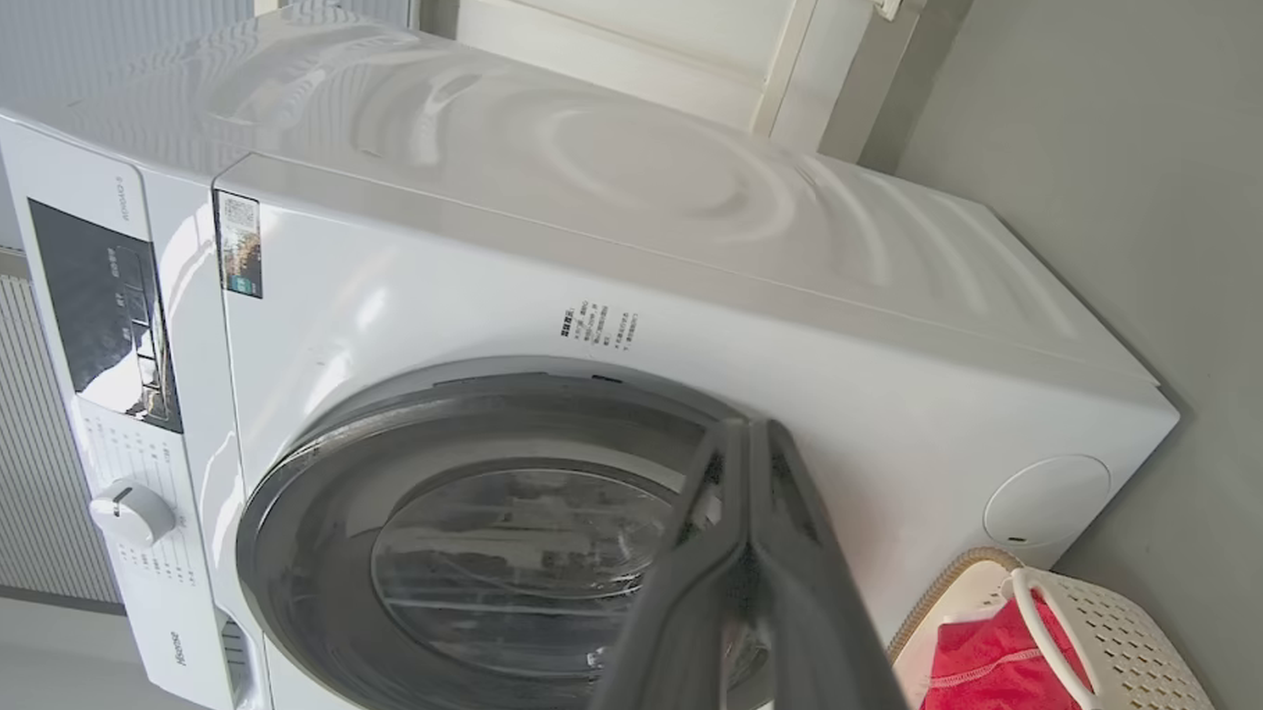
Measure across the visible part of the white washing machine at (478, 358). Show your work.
Actual size ≈ 78.8 cm
Edges: (96, 490), (950, 197)
Apparent size = √((950 − 96)² + (490 − 197)²) = 903 px
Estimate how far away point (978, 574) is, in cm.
54.7
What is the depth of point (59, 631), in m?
1.53
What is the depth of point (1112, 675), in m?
0.40
